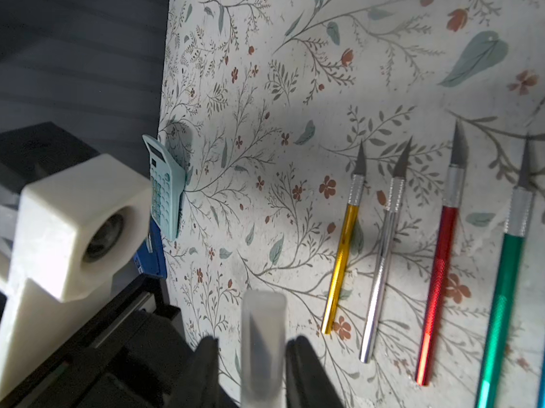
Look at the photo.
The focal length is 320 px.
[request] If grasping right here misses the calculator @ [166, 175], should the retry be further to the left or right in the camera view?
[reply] Left.
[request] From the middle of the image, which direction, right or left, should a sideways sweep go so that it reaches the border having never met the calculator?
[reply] Right.
